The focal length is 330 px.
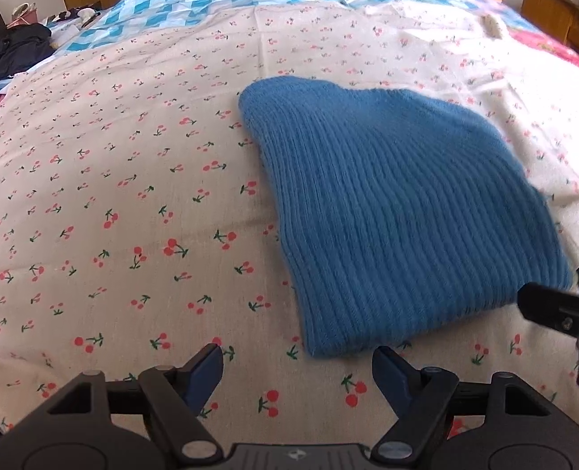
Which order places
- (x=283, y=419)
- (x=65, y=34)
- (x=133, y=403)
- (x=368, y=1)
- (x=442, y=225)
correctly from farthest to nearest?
(x=65, y=34), (x=368, y=1), (x=442, y=225), (x=283, y=419), (x=133, y=403)

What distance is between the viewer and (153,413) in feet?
0.222

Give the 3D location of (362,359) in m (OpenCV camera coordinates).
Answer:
(0.039, 0.065, 0.163)

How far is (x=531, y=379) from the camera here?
14.8 centimetres

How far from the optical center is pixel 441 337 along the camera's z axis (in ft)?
0.547

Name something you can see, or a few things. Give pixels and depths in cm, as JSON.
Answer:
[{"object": "cherry-print sheet", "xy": [115, 196], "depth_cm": 24.9}, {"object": "blue ribbed knit sweater", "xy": [388, 214], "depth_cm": 17.0}]

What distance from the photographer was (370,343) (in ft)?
0.486

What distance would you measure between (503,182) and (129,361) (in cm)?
24.1

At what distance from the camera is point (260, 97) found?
0.851 feet

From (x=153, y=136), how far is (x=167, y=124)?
2.0 cm

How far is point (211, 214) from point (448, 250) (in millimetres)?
153

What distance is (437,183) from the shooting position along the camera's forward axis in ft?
0.582

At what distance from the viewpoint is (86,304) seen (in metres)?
0.182

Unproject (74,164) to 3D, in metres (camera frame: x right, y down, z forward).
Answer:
(-0.222, -0.079, 0.290)

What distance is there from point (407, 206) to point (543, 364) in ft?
0.446

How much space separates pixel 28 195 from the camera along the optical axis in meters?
0.265

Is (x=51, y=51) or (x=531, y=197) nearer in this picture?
(x=531, y=197)

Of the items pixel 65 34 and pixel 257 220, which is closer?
pixel 257 220
